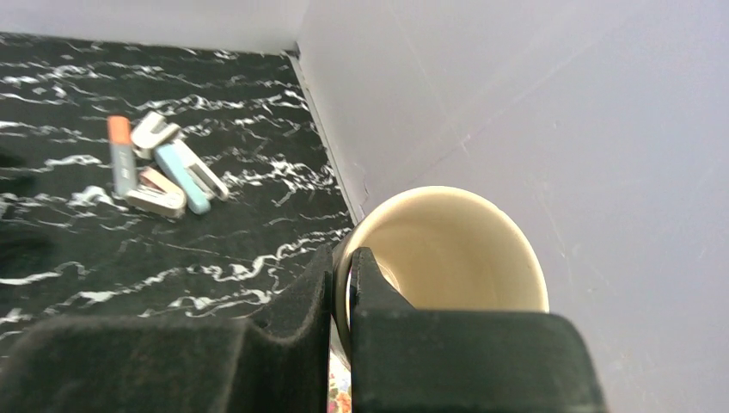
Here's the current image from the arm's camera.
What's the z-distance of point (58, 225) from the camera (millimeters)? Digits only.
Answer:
425
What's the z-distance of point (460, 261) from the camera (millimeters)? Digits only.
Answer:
184
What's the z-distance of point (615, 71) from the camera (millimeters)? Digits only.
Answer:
318
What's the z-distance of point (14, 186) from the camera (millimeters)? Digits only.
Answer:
422
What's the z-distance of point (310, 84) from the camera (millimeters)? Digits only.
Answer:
711
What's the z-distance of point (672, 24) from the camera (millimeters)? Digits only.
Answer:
285
